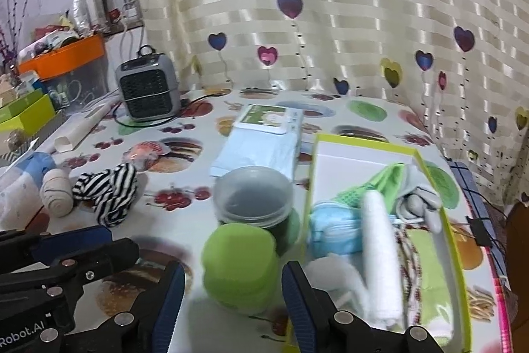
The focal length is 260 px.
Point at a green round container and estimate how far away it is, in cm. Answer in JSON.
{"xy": [238, 265], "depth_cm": 16.7}
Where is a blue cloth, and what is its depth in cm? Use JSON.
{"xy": [334, 228], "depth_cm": 21.1}
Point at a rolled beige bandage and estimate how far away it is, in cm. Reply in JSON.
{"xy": [55, 191], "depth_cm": 28.9}
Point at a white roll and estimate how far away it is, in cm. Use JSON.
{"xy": [381, 252], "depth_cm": 16.0}
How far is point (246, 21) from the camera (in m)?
0.509
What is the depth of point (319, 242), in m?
0.215
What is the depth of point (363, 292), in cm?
15.0
